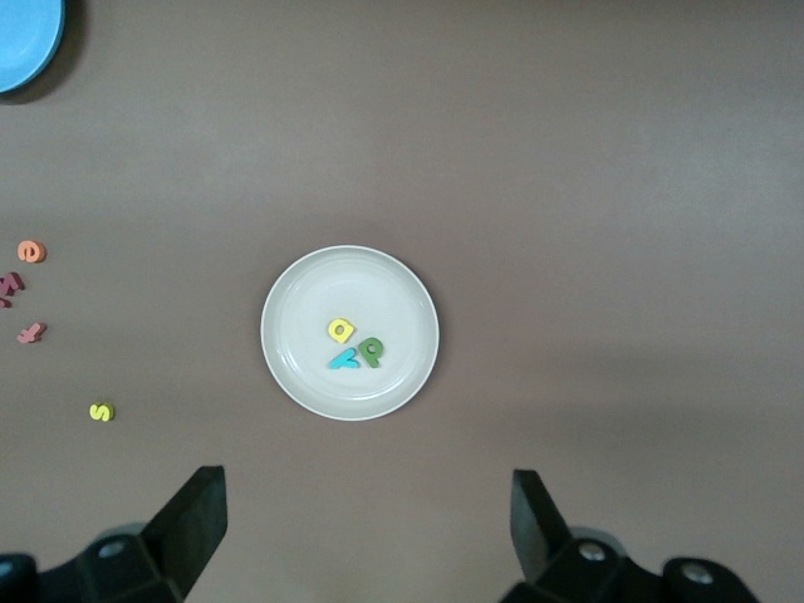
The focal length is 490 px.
How far to the left or right of where the gripper is pointing is the dark green letter? -> 1.0 in to the left
The beige plate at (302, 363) — left of the gripper or not? Answer yes or no. -> yes
So is the round bowl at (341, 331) left of the fingers, or right of them? -> left
Would a 10 in advance of the TCP along its approach vector fall short of the dark green letter? Answer yes or no. -> yes
